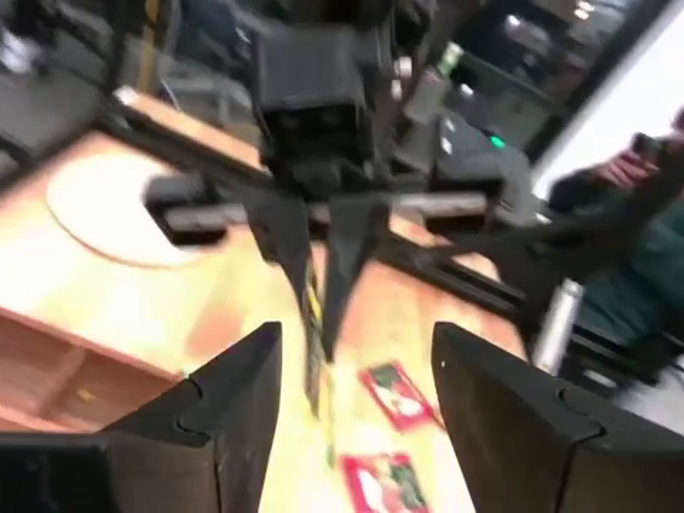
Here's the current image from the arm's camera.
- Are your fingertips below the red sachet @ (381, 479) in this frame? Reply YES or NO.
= NO
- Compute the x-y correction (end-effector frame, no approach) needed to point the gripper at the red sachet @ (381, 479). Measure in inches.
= 2.4 right and 11.0 down
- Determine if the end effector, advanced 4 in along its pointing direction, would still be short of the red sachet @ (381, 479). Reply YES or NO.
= YES
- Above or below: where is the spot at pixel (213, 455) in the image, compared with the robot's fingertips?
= below
